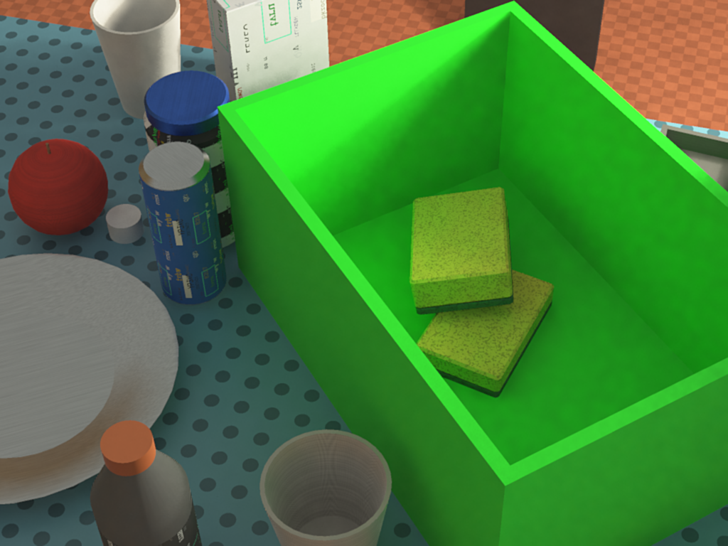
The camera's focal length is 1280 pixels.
Question: Taking depth into account, what's the distance between the can @ (x=183, y=222) and the cup @ (x=139, y=49)?
Answer: Approx. 23.6 cm

Question: whats closer to the camera the sponge @ (x=461, y=252) or the spot at (x=451, y=420)
Answer: The spot at (x=451, y=420)

Question: Is the cup @ (x=139, y=49) nearer than 50 cm to the camera or not?
Answer: Nope

Question: What distance separates the can @ (x=183, y=222) from the camera?
Answer: Approx. 95.7 cm

Question: Going by depth from the camera, is the cap @ (x=125, y=223) the nearer one relative to the spot at (x=591, y=529)?
Answer: Nope

Question: Does the gap between the lens and the spot at (x=67, y=339) exceed 60 cm?
Answer: Yep

Question: What's the distance from my viewpoint to the spot at (x=114, y=114)?
Answer: Approx. 119.6 cm

Question: How far does the camera sit from the spot at (x=6, y=338)?
Answer: Approx. 100.4 cm

